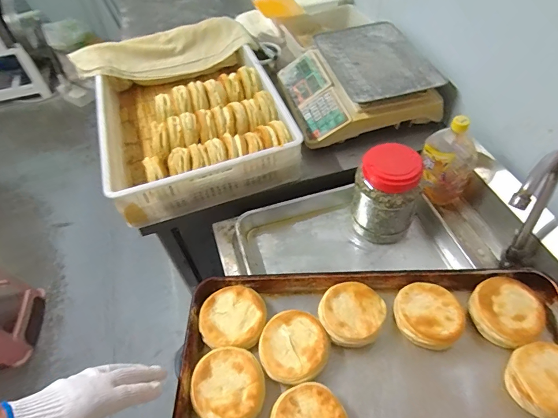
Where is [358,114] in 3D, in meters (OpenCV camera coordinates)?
(0.190, -0.227, 0.870)

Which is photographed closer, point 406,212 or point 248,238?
point 406,212

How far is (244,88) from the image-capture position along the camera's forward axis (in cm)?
96.0

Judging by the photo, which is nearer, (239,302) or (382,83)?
(239,302)

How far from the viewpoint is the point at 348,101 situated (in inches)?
34.88

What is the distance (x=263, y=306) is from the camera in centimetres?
61.3

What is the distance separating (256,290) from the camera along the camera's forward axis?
0.646 m

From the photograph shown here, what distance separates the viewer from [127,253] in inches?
73.15

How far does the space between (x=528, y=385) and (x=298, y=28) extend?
1.276 metres

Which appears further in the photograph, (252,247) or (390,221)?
(252,247)

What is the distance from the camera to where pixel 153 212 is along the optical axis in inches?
30.74

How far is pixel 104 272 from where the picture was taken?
5.901 feet

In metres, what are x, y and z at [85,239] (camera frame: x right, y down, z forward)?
(-1.024, 0.160, 1.925)

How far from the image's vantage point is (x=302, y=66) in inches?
42.02

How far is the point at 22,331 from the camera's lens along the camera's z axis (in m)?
1.605

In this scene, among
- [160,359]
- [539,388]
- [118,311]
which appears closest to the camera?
[539,388]

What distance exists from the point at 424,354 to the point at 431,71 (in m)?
0.696

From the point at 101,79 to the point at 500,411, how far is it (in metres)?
1.151

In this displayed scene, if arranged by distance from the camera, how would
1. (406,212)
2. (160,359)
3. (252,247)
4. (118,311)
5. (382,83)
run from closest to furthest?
(406,212), (252,247), (382,83), (160,359), (118,311)

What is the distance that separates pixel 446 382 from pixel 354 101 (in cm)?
60.4

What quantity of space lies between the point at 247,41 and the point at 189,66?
0.202 metres

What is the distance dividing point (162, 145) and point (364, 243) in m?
0.503

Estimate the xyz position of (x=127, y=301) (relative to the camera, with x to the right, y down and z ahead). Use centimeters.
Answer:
(-69.5, 42.5, 167.0)
